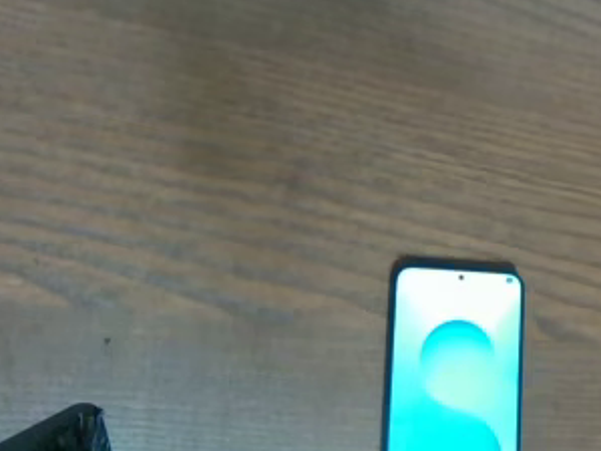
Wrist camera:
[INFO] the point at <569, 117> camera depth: 372 mm
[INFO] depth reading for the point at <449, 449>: 329 mm
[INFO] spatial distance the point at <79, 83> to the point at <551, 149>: 254 mm
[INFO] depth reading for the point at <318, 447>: 329 mm
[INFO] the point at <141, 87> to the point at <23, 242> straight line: 90 mm
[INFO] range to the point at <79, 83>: 335 mm
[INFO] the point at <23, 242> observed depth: 323 mm
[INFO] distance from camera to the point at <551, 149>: 367 mm
